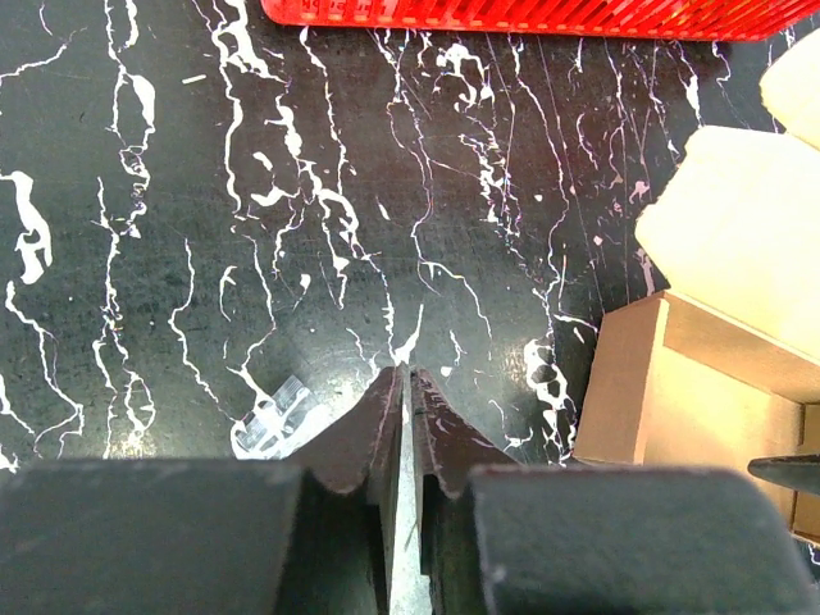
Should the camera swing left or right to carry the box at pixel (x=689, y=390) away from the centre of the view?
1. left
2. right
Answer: 1
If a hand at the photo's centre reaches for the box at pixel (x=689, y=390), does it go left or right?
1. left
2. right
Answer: 2
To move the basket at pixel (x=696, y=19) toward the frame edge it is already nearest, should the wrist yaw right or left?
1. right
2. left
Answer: 2
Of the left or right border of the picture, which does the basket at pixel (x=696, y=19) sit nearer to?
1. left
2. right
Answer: 2
